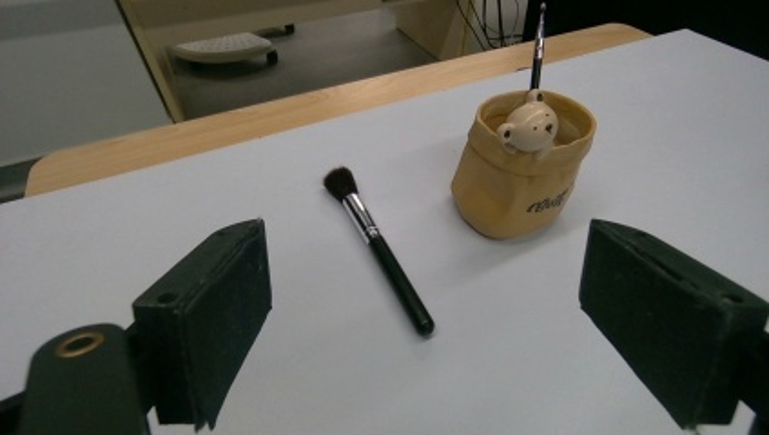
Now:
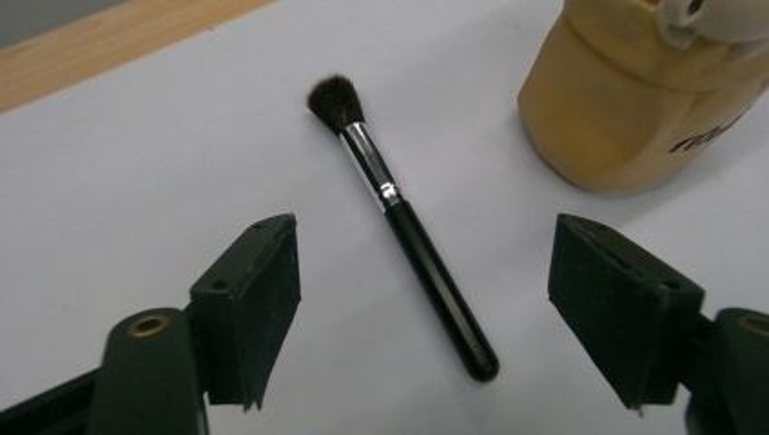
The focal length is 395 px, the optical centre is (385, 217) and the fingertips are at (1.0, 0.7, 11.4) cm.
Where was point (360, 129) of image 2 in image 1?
[355, 197]
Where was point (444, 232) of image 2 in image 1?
[405, 257]
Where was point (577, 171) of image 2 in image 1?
[482, 222]
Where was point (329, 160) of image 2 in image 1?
[334, 216]
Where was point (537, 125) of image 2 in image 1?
[461, 198]
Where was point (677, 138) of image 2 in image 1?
[527, 203]
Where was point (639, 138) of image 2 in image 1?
[508, 201]
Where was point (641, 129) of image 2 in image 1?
[507, 196]
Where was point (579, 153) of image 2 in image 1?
[481, 211]
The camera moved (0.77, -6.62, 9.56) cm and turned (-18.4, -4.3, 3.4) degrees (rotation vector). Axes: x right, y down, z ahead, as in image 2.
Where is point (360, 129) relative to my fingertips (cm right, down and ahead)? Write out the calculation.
In image 1: (355, 197)
Lens distortion: small
Corrected for the turn = (355, 197) rotated by (18.4, 4.3, -3.4) degrees = (379, 64)
Parallax in y = 64 - 129 = -65 px
Pixels from centre = 64 - 217 = -153 px
Depth = (focal length * move down - pixels from centre * move ahead) / parallax = (395 * (-6.62) - (-153) * 9.56) / (-65) = (-2614.9 - (-1462.68)) / (-65) = -1152.22 / (-65) = 17.7 cm
Right of the camera = (x - centre x) * depth / focal length = (360 - 385) * 17.7 / 395 = -1.1 cm
Down from the camera = (y - centre y) * depth / focal length = (129 - 217) * 17.7 / 395 = -3.9 cm
Offset = (right, down, depth) - fingertips = (-1.1, -3.9, 17.7) - (1.0, 0.7, 11.4) = (-2.1, -4.6, 6.3) cm
Would the fingertips close on that exact spot? no
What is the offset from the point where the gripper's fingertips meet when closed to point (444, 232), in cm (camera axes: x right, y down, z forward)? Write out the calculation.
In image 1: (405, 257)
Lens distortion: small
Corrected for the turn = (405, 257) rotated by (18.4, 4.3, -3.4) degrees = (434, 126)
Parallax in y = 126 - 232 = -106 px
Pixels from centre = 126 - 217 = -91 px
Depth = (focal length * move down - pixels from centre * move ahead) / parallax = (395 * (-6.62) - (-91) * 9.56) / (-106) = (-2614.9 - (-869.96)) / (-106) = -1744.94 / (-106) = 16.5 cm
Right of the camera = (x - centre x) * depth / focal length = (444 - 385) * 16.5 / 395 = 2.5 cm
Down from the camera = (y - centre y) * depth / focal length = (232 - 217) * 16.5 / 395 = 0.6 cm
Offset = (right, down, depth) - fingertips = (2.5, 0.6, 16.5) - (1.0, 0.7, 11.4) = (1.5, -0.1, 5.1) cm
Would the fingertips close on that exact spot? no
